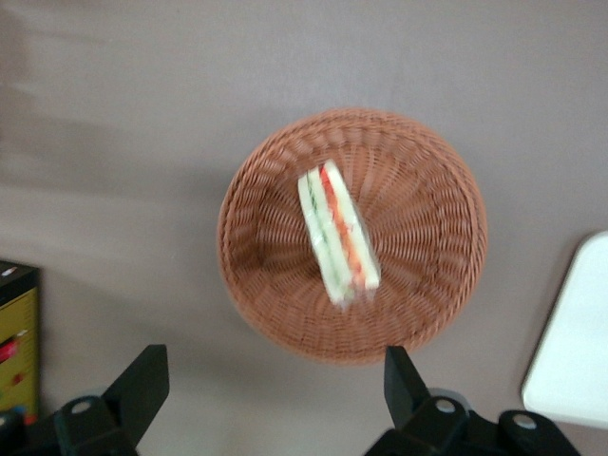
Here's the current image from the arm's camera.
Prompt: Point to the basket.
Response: column 427, row 285

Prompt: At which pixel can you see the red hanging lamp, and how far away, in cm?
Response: not in view

